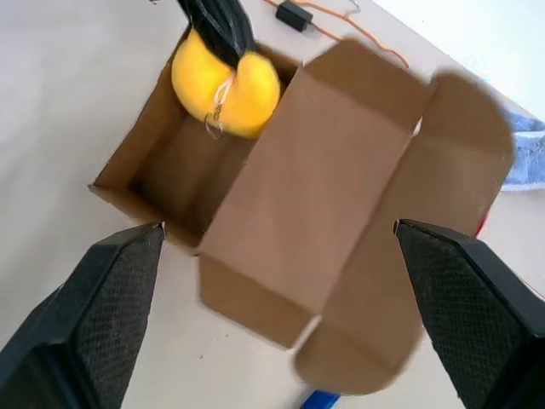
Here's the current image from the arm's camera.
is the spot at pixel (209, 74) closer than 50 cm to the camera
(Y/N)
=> Y.
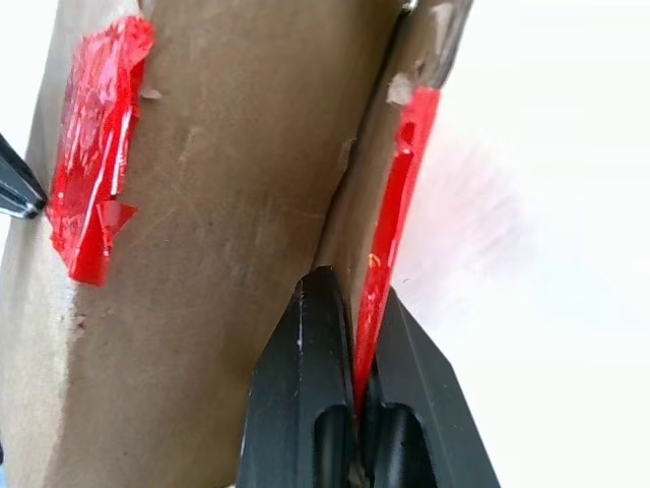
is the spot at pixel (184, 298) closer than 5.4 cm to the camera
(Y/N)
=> N.
